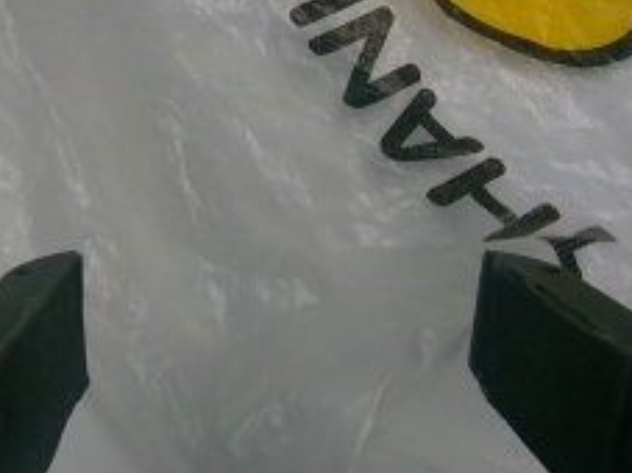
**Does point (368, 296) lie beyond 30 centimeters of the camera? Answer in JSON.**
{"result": false}

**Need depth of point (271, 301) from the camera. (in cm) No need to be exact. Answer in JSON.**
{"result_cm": 16}

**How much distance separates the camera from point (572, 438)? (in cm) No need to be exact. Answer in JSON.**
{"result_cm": 8}

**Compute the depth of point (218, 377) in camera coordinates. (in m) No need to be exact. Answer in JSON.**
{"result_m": 0.15}

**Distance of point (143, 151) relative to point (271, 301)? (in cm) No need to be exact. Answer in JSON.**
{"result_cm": 5}

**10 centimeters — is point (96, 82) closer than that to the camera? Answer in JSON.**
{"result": false}

